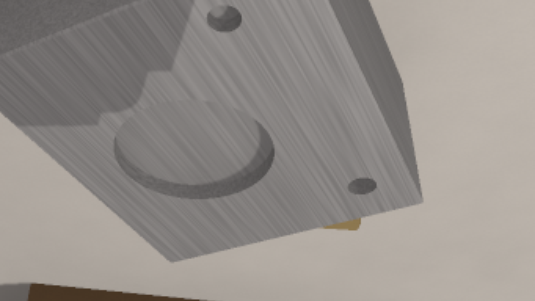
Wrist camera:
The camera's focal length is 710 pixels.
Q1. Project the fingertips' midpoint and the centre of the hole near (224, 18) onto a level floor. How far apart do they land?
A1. 2.7 centimetres

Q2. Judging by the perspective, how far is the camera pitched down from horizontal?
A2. 38 degrees

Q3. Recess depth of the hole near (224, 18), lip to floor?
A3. 0.3 centimetres

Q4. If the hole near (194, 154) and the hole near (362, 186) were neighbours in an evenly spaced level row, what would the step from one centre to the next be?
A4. 3.9 centimetres

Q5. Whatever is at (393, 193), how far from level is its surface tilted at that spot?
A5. 0 degrees

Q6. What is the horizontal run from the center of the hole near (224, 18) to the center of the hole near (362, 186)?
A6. 5.7 centimetres

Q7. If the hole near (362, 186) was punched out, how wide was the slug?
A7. 0.6 centimetres

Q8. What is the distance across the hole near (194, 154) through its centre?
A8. 3.4 centimetres

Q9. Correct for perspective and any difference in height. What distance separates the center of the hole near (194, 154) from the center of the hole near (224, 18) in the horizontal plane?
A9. 3.7 centimetres

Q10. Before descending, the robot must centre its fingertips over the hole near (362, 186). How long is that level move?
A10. 3.3 centimetres

